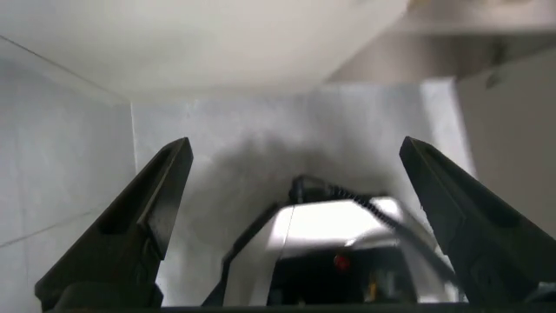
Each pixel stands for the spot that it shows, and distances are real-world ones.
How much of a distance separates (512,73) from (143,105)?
829 mm

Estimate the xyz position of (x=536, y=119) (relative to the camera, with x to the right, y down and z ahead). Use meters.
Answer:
(0.513, -0.080, 0.553)

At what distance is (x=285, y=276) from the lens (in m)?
0.55

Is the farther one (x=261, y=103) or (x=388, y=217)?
(x=261, y=103)

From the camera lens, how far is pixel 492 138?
26.04 inches

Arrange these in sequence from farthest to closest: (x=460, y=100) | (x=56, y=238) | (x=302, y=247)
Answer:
(x=460, y=100) > (x=302, y=247) > (x=56, y=238)

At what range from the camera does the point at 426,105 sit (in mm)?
827

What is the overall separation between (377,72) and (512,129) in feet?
1.03

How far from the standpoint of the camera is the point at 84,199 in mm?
472

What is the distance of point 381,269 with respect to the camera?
570 mm

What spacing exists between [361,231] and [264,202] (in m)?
0.29

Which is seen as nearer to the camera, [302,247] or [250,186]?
[302,247]

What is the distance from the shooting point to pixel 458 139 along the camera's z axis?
0.85 meters

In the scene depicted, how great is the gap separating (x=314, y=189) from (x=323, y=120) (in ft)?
0.87

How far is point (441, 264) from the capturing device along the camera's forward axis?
59.6 cm

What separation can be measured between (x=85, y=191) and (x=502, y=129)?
85.3 centimetres

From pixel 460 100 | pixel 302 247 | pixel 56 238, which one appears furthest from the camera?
pixel 460 100

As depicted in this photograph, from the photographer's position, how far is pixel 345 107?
78.5 centimetres

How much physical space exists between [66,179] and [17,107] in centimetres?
13.5

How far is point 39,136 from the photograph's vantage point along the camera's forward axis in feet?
1.15

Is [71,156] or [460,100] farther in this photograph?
[460,100]

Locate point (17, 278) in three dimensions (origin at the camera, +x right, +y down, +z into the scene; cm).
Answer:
(-29.5, 13.5, 31.9)

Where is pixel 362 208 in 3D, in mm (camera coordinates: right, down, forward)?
(166, 93, 551)
